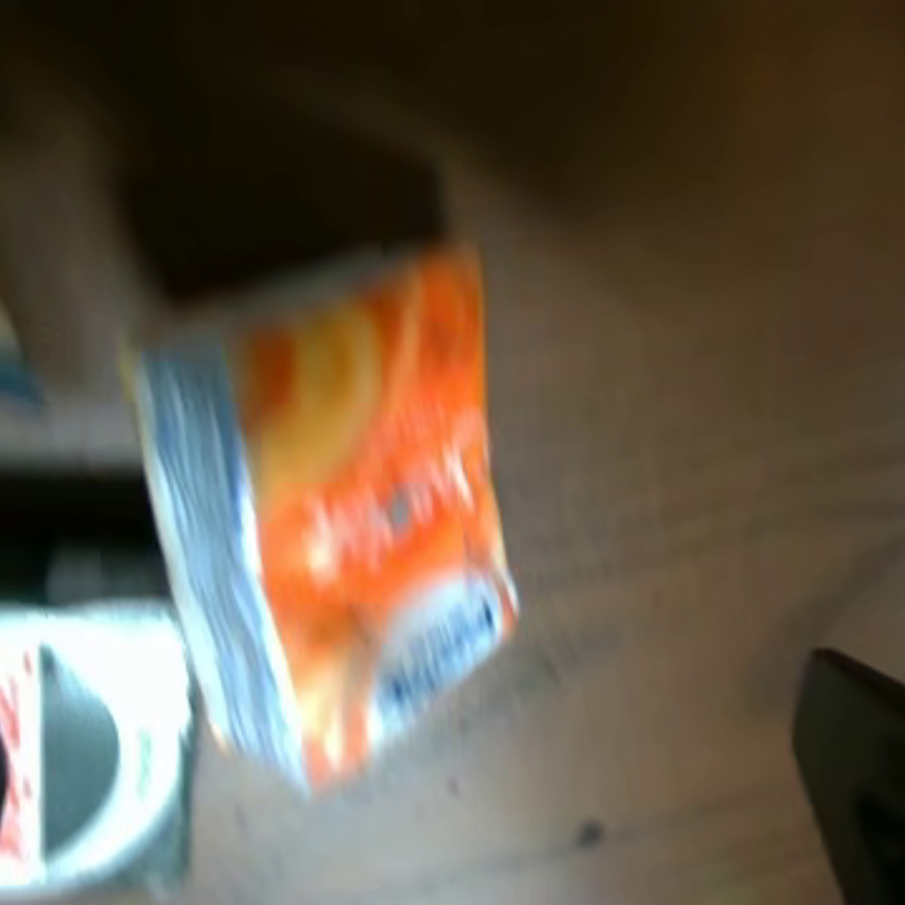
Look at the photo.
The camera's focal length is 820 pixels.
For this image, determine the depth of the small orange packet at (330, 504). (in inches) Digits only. 4.6
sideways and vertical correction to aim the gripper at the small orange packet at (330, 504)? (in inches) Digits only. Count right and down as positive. (-0.2, -0.6)
